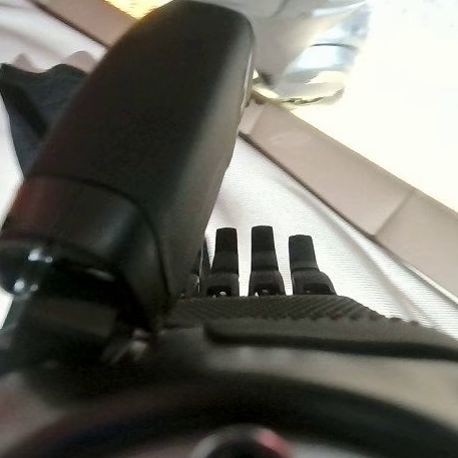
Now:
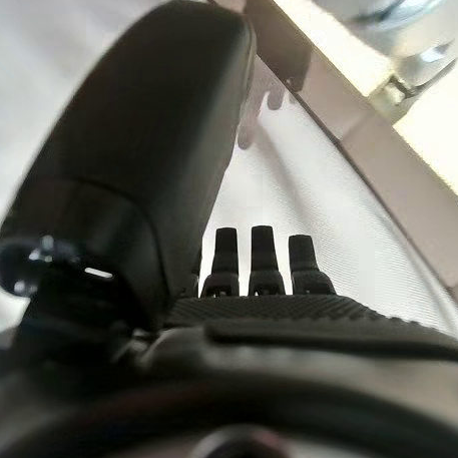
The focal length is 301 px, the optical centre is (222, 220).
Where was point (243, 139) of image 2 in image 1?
hidden
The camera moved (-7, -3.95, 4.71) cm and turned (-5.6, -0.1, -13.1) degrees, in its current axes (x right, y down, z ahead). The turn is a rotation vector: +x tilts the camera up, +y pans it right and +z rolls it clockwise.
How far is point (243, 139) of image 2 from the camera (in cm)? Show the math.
Same point in image 1: hidden, so can't triangulate
Depth by eye ≈ 38.9 cm
